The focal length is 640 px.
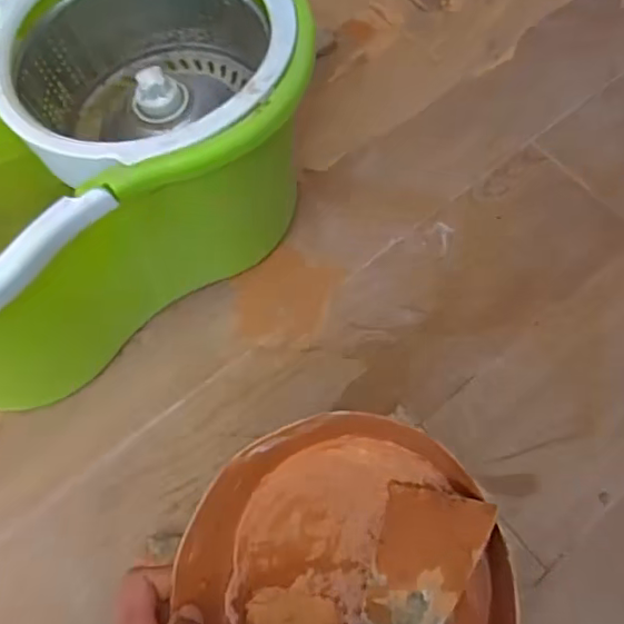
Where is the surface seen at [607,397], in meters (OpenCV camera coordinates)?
(0.262, 0.075, 0.559)

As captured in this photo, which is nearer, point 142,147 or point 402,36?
point 142,147

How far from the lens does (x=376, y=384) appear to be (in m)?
0.59

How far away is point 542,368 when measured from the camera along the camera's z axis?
57.5cm

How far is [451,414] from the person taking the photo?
57.0 centimetres

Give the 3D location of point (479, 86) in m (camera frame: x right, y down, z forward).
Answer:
(0.197, -0.264, 0.712)

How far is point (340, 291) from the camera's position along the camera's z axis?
621mm

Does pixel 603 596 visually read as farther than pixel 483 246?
No

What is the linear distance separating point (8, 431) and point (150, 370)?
128mm

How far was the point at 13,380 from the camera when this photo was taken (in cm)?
64.0

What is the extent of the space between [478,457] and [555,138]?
0.36 meters

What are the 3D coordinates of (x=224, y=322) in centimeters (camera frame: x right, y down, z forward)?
(-8.5, 0.8, 63.0)

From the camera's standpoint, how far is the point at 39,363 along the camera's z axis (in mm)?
638

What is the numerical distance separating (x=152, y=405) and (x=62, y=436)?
7.9 cm

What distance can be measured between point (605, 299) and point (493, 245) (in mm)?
117

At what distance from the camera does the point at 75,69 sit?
56.0 centimetres

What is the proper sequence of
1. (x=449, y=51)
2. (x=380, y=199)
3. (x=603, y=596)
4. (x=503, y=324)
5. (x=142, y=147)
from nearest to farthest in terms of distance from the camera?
1. (x=142, y=147)
2. (x=603, y=596)
3. (x=503, y=324)
4. (x=380, y=199)
5. (x=449, y=51)

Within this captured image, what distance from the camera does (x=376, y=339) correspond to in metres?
0.60

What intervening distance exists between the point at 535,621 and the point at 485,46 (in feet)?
1.98

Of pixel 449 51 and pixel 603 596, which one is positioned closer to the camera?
pixel 603 596

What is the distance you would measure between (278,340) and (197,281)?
0.10 meters

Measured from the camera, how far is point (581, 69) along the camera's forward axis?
2.302 feet

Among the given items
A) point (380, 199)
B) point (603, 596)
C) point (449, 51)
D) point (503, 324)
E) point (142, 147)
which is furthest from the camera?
point (449, 51)
